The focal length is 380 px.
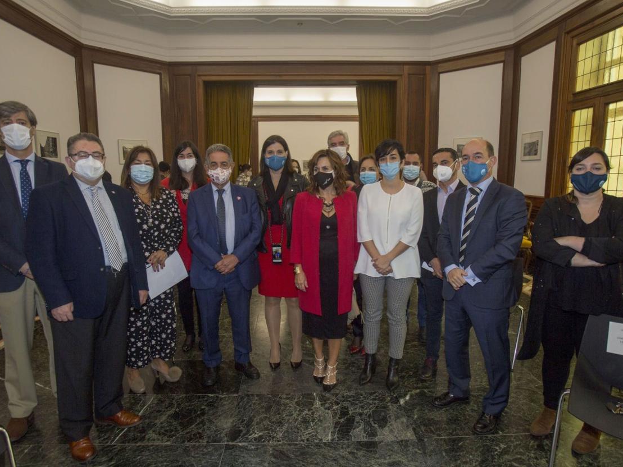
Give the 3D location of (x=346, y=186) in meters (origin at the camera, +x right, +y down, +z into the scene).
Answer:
(0.25, -0.34, 2.73)

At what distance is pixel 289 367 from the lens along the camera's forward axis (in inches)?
119

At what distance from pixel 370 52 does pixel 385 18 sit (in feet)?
2.77

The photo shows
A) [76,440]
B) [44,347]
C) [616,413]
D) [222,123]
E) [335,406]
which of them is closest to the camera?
[616,413]

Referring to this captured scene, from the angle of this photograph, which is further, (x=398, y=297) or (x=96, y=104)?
(x=96, y=104)

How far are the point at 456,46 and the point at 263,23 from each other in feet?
11.9

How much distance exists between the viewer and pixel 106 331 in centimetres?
210

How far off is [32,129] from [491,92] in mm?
7091

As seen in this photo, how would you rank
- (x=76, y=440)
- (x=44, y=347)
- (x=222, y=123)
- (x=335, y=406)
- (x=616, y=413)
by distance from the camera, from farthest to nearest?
1. (x=222, y=123)
2. (x=44, y=347)
3. (x=335, y=406)
4. (x=76, y=440)
5. (x=616, y=413)

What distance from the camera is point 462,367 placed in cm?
243

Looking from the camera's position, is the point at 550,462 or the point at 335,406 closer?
the point at 550,462

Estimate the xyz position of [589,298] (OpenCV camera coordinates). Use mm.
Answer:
(1455, 342, 2023)

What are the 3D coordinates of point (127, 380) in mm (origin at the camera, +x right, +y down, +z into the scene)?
(-1311, 1045, 2703)

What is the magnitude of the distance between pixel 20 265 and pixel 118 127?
5606 millimetres

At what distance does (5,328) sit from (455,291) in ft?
8.53

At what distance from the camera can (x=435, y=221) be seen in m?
2.84

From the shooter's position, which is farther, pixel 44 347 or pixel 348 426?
pixel 44 347

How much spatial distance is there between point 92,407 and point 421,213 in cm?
228

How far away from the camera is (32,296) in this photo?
2179mm

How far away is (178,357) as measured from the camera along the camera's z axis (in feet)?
10.6

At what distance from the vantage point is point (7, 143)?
2080 millimetres

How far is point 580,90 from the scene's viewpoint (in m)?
5.36

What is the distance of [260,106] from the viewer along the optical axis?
11901 mm
